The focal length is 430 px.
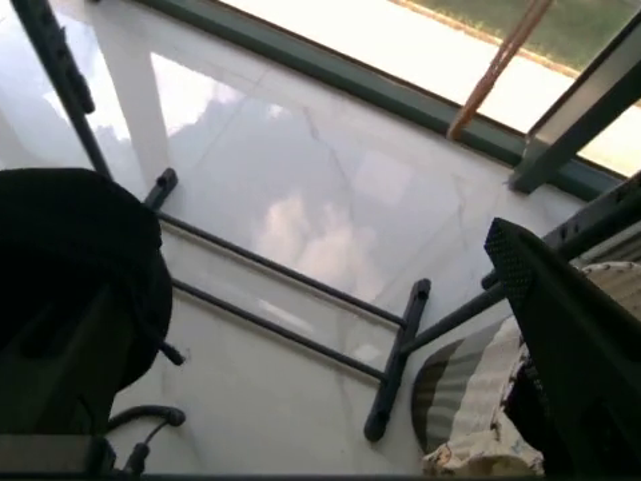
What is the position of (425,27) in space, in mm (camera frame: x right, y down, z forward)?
(286, -582, 1201)

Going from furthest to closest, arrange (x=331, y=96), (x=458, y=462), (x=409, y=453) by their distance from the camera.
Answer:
(x=331, y=96) > (x=409, y=453) > (x=458, y=462)

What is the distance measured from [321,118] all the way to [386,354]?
0.716 m

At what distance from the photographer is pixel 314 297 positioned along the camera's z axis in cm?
109.7

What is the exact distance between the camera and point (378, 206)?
1.232 metres

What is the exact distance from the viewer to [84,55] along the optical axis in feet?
4.187

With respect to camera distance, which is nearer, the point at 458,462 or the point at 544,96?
the point at 458,462

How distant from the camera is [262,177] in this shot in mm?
1210

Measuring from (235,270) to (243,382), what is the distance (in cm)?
27.5

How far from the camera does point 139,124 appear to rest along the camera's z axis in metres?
1.214

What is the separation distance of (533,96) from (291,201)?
0.749m

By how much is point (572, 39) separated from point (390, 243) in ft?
2.186

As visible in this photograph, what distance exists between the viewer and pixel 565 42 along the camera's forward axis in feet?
3.648

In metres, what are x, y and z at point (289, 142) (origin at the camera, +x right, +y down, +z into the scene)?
(-0.091, -0.288, 1.269)

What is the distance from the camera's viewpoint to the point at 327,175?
1246 millimetres

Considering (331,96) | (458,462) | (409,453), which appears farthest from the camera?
(331,96)

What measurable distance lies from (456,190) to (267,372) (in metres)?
0.747

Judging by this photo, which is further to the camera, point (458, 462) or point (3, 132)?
point (3, 132)

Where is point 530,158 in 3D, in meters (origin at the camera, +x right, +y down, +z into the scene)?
(0.602, -0.235, 1.280)

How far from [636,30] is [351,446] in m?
1.133

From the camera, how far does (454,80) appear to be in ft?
4.305

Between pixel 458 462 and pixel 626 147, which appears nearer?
pixel 458 462

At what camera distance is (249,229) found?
1142 mm
